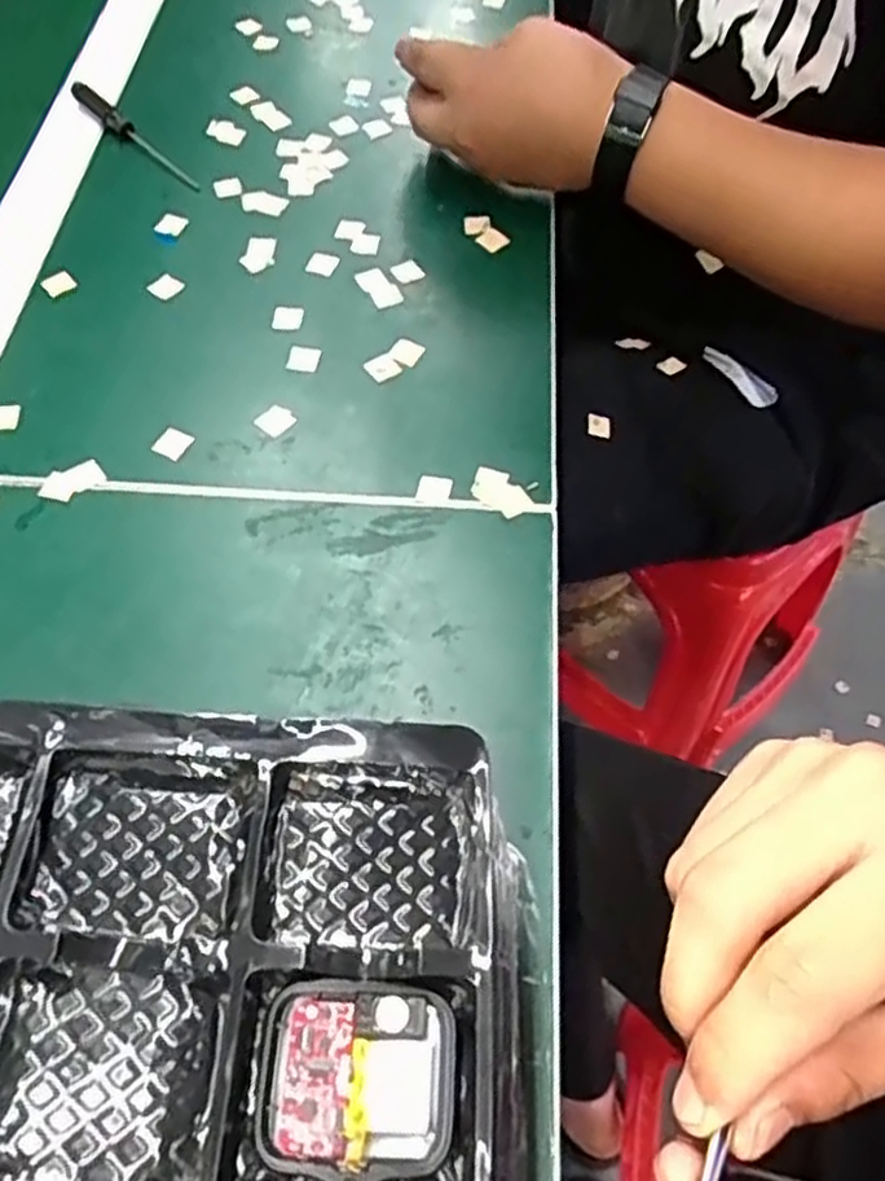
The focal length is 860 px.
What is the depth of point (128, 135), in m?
0.550
